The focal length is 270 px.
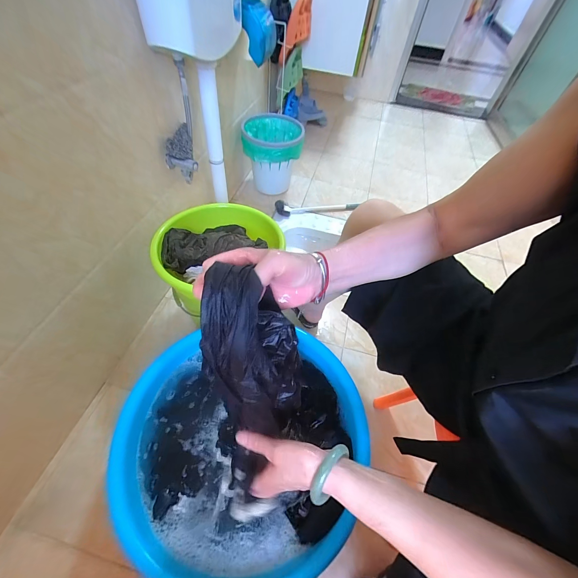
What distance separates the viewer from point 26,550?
530mm

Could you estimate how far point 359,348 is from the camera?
0.862m

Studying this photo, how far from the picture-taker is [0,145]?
0.404 meters

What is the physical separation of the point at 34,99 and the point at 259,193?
3.051 ft

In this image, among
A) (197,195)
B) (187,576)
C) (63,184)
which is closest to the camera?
(187,576)

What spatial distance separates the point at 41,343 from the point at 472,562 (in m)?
0.718

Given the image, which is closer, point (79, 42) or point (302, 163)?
point (79, 42)

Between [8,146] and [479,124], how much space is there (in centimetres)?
265.5

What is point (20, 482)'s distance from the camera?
585mm

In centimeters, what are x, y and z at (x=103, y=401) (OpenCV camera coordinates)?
(-48.7, 29.6, 71.5)

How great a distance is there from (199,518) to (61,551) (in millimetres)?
306

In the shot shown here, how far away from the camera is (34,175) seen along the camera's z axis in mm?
444

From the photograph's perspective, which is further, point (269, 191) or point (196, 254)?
point (269, 191)

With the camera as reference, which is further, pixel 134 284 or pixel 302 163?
pixel 302 163

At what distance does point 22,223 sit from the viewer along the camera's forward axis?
445mm

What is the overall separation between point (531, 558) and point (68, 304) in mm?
769

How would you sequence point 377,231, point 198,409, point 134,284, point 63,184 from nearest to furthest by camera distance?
point 377,231
point 63,184
point 198,409
point 134,284

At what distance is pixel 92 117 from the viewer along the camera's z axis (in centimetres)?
51.7

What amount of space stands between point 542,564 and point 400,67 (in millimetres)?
2888

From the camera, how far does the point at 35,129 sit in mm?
430

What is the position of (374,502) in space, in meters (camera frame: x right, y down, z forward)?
(0.085, 0.213, 0.272)

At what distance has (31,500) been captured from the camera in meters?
0.580

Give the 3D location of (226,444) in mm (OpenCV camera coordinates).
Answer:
(-129, 319, 561)
